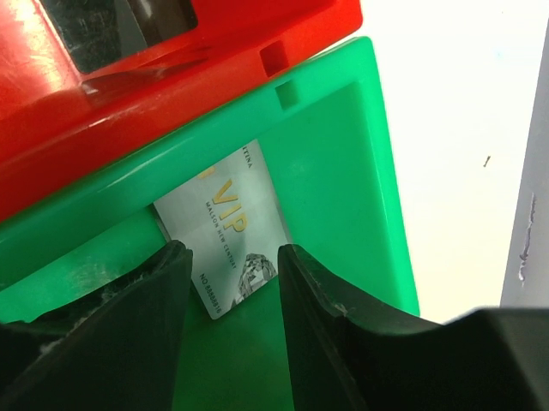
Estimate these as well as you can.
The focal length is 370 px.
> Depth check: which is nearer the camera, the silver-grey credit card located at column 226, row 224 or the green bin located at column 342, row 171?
green bin
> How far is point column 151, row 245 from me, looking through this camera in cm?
16.2
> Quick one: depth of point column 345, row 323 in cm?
6.7
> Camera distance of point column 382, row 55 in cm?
22.4
